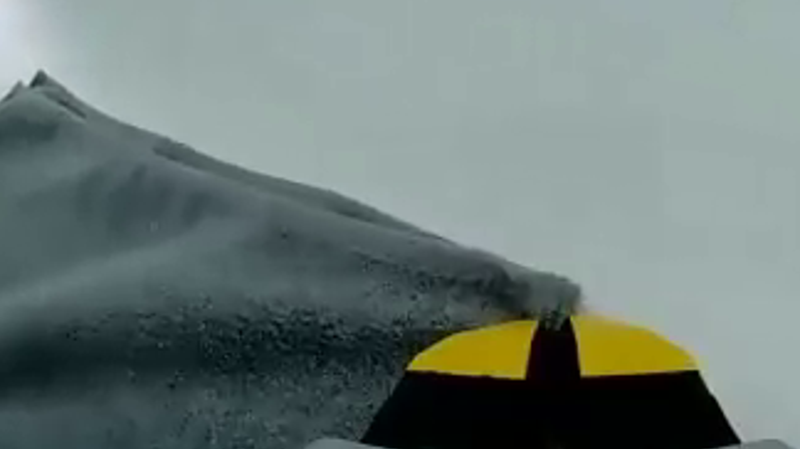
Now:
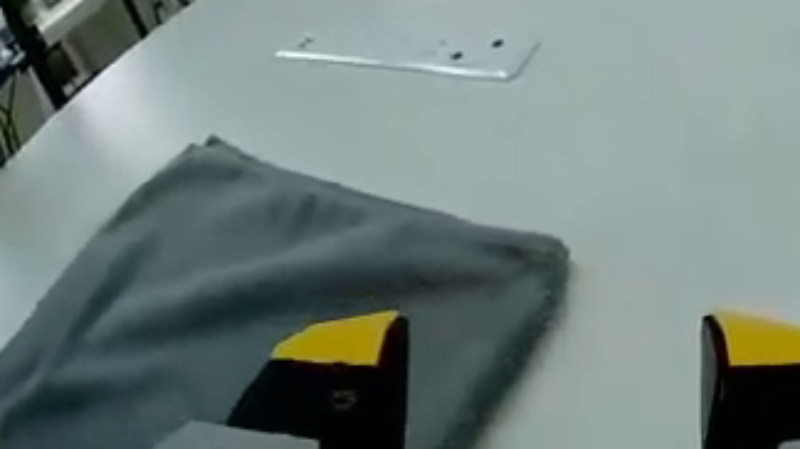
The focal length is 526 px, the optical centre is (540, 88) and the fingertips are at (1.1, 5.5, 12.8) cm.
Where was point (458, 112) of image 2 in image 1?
[366, 16]
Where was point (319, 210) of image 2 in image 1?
[145, 196]
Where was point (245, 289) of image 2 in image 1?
[43, 330]
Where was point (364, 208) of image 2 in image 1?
[218, 187]
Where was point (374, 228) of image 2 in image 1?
[220, 230]
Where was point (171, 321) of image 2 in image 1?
out of view
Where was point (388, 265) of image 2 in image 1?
[225, 301]
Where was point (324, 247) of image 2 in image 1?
[147, 264]
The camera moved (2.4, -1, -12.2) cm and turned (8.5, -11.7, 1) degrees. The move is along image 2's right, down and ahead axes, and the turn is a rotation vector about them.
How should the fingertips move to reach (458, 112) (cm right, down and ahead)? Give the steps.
In image 1: (366, 16)
Lens distortion: too large to triangulate
Depth ≈ 36.0 cm
Right of the camera = (x − centre x) × depth ÷ focal length = (458 − 540) × 36.0 ÷ 526 = -5.6 cm
Down from the camera = (y − centre y) × depth ÷ focal length = (112 − 88) × 36.0 ÷ 526 = 1.6 cm
From the fingertips = (right, down, depth) − fingertips = (-5.6, 1.6, 36.0) − (1.1, 5.5, 12.8) = (-6.7, -3.9, 23.2) cm
Between the fingers? no
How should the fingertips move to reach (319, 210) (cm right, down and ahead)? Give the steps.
In image 1: (145, 196)
Lens distortion: significant, but it mostly cancels in the depth
Corrected for the turn = (145, 196) rotated by (-8.5, 11.7, -1) degrees = (283, 268)
Parallax in y = 268 − 210 = 58 px
Pixels from centre = 268 − 88 = 180 px
Depth = (focal length × move down − pixels from centre × move ahead) ÷ parallax = (526 × (-1) − 180 × (-12.2)) ÷ 58 = (-526 − (-2196)) ÷ 58 = 1670 ÷ 58 = 28.8 cm
Right of the camera ≈ -13.2 cm
Down from the camera ≈ 7.3 cm
From the fingertips = (right, down, depth) − fingertips = (-13.2, 7.3, 28.8) − (1.1, 5.5, 12.8) = (-14.3, 1.8, 16.0) cm
Between the fingers? no
